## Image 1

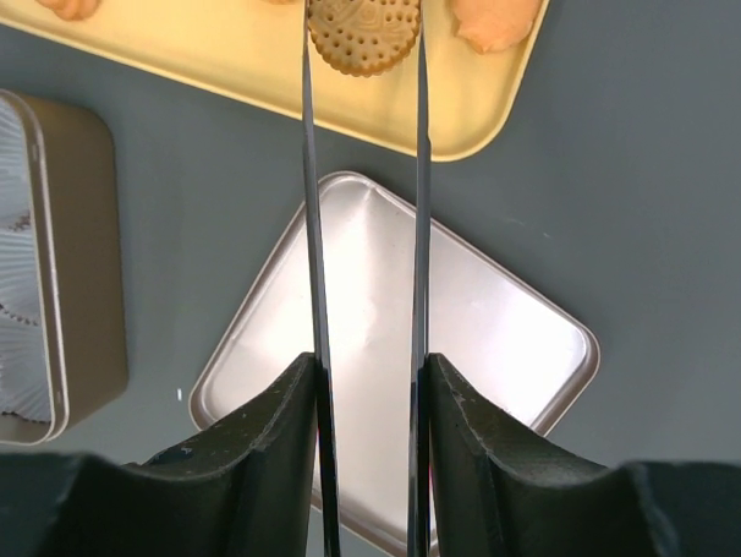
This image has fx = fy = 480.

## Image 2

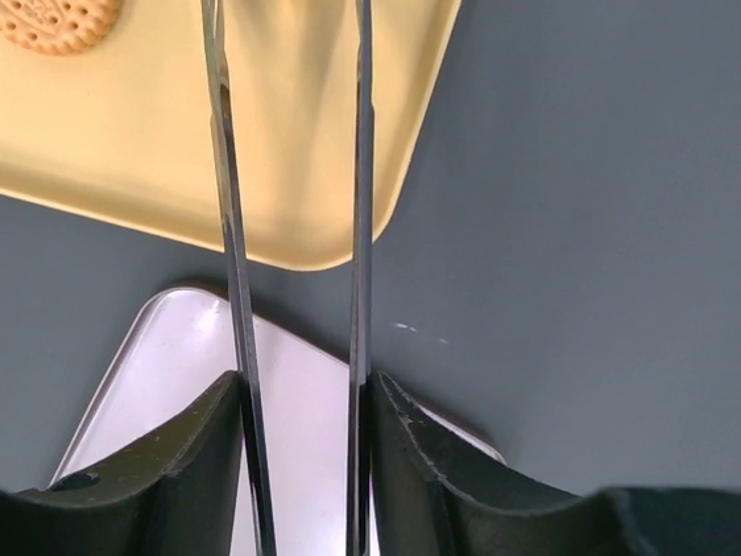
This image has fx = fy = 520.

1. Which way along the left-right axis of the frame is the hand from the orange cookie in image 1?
left
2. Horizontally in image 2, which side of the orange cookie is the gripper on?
right
